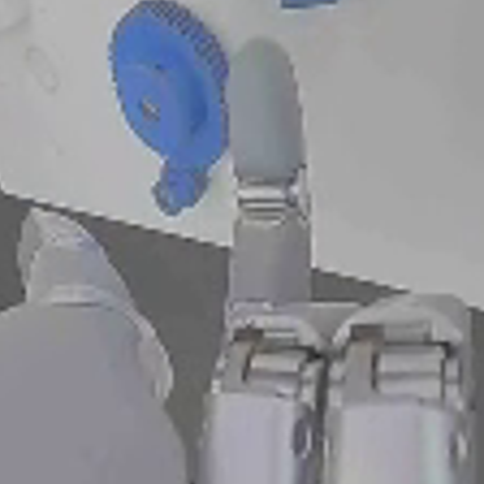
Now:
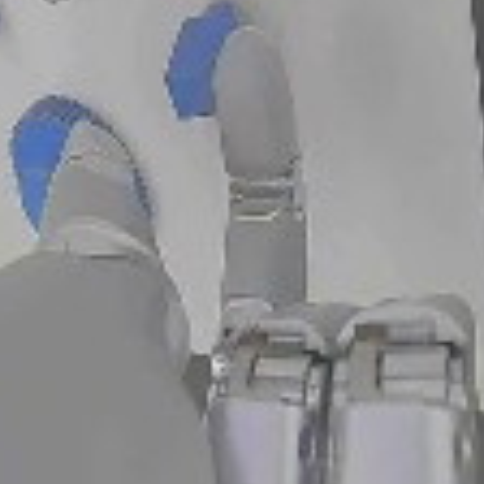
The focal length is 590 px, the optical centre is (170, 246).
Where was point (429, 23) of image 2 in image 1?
out of view
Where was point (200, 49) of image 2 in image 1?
out of view
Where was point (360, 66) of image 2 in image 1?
out of view
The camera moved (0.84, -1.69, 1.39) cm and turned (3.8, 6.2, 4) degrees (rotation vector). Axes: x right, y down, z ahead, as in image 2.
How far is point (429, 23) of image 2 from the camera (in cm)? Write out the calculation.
Match in image 1: out of view, so can't triangulate
Depth by eye ≈ 11.8 cm
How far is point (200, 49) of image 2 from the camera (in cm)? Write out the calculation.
Match in image 1: out of view, so can't triangulate
Depth by eye ≈ 13.6 cm
